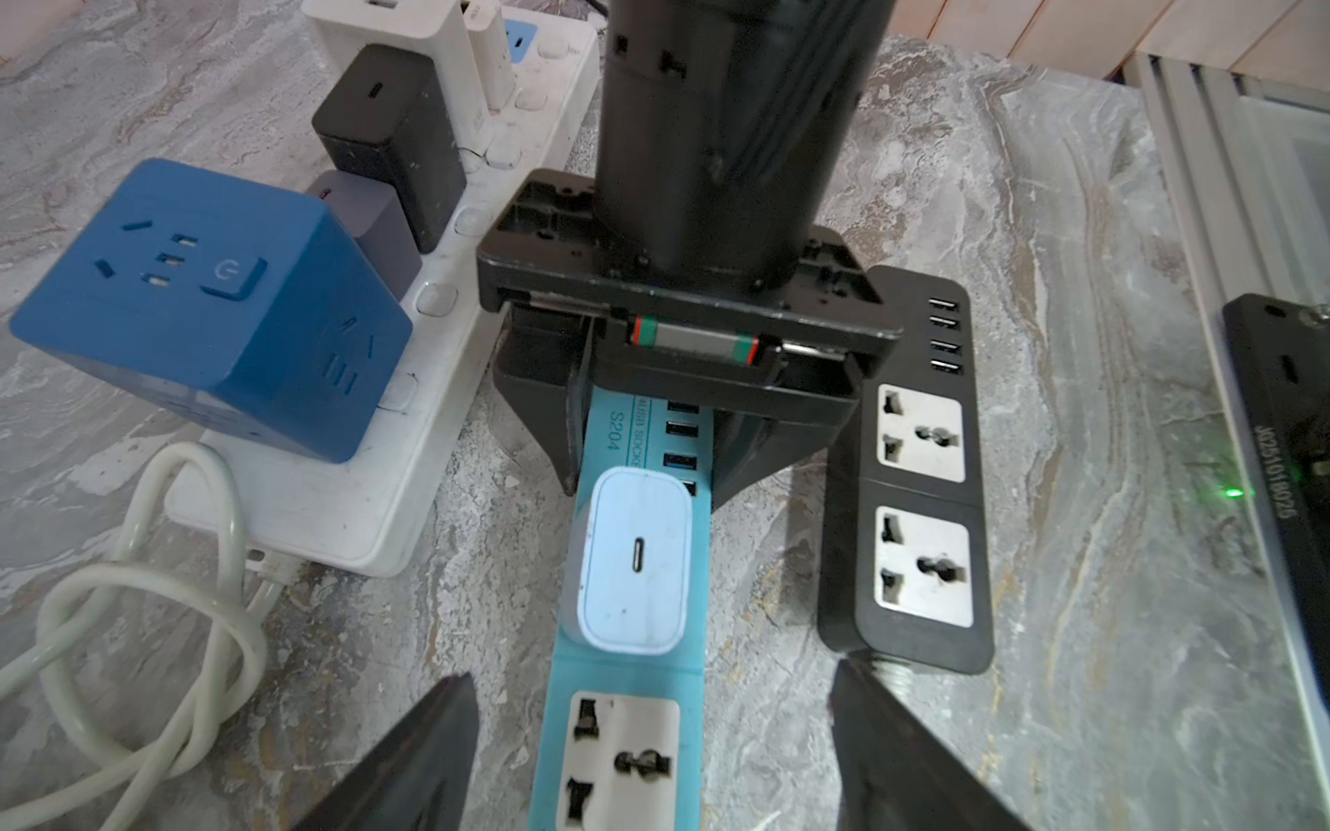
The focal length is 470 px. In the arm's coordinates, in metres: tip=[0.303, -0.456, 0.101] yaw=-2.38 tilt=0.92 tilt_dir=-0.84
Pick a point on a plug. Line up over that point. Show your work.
Plug: at (633, 561)
Where the gripper would land: (648, 681)
Offset right in the image ≈ -0.004 m
Offset up in the image ≈ 0.029 m
Image right, in the arm's axes = (cos(yaw), sin(yaw)) = (cos(-2.38), sin(-2.38)) = (-0.724, -0.690)
Image up, in the arm's axes = (-sin(yaw), cos(yaw)) = (0.690, -0.724)
Move = offset right · image right + offset up · image up = -0.004 · (-0.724, -0.690) + 0.029 · (0.690, -0.724) = (0.023, -0.018) m
Goal = tip + move = (0.303, -0.456) + (0.023, -0.018) = (0.326, -0.474) m
Length of the move = √(0.023² + (-0.018)²) = 0.029 m
Already lined up (within 0.02 m)? 0.029 ≥ 0.02, so no
